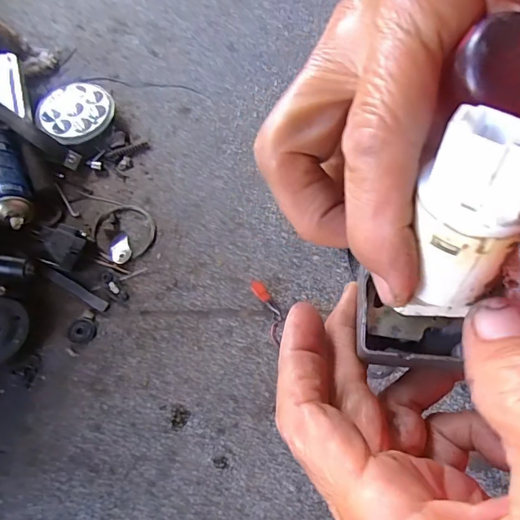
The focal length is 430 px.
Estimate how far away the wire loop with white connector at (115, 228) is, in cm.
71.3
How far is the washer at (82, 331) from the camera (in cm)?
65.7
